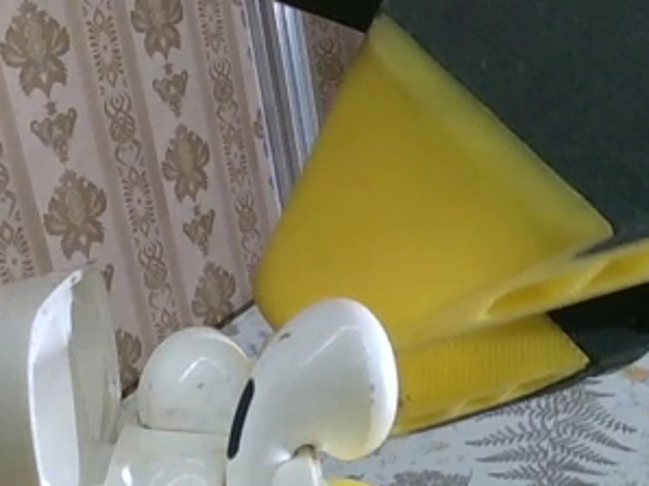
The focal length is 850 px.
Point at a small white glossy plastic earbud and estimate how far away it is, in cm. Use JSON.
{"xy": [319, 393], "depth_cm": 7.7}
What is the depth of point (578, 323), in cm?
16.3
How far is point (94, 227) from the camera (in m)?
0.708
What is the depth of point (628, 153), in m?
0.088
